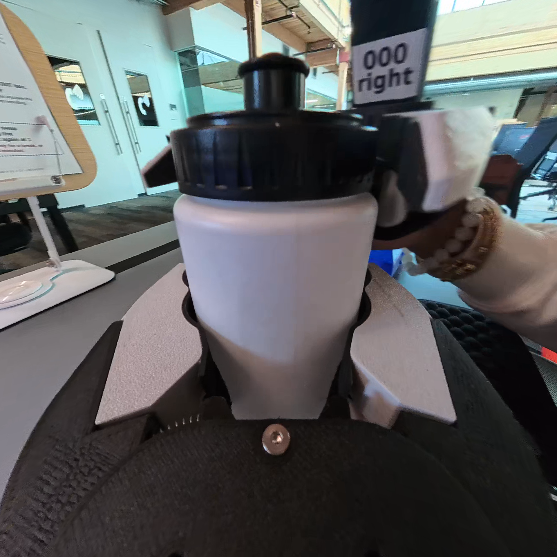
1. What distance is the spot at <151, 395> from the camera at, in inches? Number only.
2.4
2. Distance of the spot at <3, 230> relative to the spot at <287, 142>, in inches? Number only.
81.3
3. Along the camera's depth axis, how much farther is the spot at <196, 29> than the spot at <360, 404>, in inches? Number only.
162.3
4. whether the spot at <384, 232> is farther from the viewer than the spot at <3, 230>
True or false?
false
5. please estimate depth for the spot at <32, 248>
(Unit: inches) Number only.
95.8
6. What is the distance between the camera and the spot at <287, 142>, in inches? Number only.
2.1
